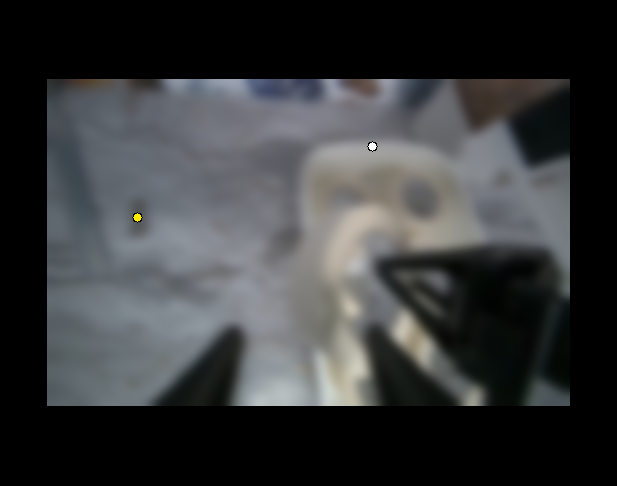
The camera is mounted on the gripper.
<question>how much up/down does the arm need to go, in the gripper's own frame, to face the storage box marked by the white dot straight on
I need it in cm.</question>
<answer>Just 6.8 cm up.</answer>
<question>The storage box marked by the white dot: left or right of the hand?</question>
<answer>Easy: right.</answer>
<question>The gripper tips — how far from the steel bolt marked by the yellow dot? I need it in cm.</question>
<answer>My estimate: 36.6 cm.</answer>
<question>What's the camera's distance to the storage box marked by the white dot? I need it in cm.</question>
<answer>Looks like 34.6 cm.</answer>
